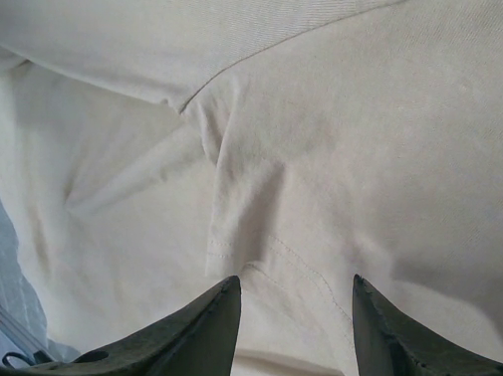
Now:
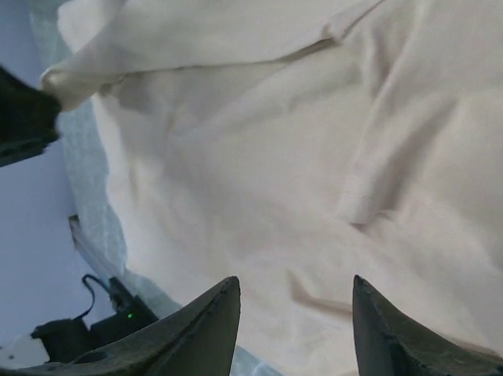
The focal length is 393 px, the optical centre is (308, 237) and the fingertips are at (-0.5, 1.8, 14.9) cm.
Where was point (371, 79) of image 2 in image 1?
[209, 150]
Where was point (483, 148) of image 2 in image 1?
[312, 203]
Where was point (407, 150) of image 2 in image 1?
[255, 209]
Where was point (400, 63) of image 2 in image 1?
[227, 137]
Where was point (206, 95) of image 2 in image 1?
[95, 170]
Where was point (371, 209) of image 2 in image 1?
[235, 263]
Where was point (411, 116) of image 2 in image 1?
[250, 181]
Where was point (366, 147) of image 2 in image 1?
[218, 211]
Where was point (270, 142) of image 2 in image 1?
[153, 209]
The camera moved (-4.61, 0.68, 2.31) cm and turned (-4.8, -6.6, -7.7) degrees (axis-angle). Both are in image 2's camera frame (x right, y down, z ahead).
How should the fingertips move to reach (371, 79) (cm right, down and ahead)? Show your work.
Same point in image 1: (209, 150)
Lens distortion: small
With the camera's turn undone = (209, 150) rotated by (4.8, 6.6, 7.7) degrees = (269, 107)
Disparity in x = 269 - 371 = -102 px
Pixels from centre = 269 - 308 = -39 px
Depth = (focal length * move right - pixels from centre * move ahead) / disparity = (393 * (-4.61) - (-39) * 2.31) / (-102) = (-1811.73 - (-90.09)) / (-102) = -1721.64 / (-102) = 16.9 cm
Right of the camera = (x - centre x) * depth / focal length = (371 - 308) * 16.9 / 393 = 2.7 cm
Down from the camera = (y - centre y) * depth / focal length = (79 - 237) * 16.9 / 393 = -6.8 cm
From the fingertips = (right, down, depth) - fingertips = (2.7, -6.8, 16.9) - (-0.5, 1.8, 14.9) = (3.2, -8.6, 2.0) cm
If I closed now, would that point be between the fingertips? no
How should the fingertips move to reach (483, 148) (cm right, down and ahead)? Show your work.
Same point in image 1: (312, 203)
Lens distortion: small
With the camera's turn undone = (312, 203) rotated by (4.8, 6.6, 7.7) degrees = (365, 173)
Disparity in x = 365 - 483 = -118 px
Pixels from centre = 365 - 308 = 57 px
Depth = (focal length * move right - pixels from centre * move ahead) / disparity = (393 * (-4.61) - 57 * 2.31) / (-118) = (-1811.73 - 131.67) / (-118) = -1943.4 / (-118) = 16.5 cm
Right of the camera = (x - centre x) * depth / focal length = (483 - 308) * 16.5 / 393 = 7.3 cm
Down from the camera = (y - centre y) * depth / focal length = (148 - 237) * 16.5 / 393 = -3.7 cm
From the fingertips = (right, down, depth) - fingertips = (7.3, -3.7, 16.5) - (-0.5, 1.8, 14.9) = (7.8, -5.5, 1.6) cm
If I closed now, would that point be between the fingertips? no
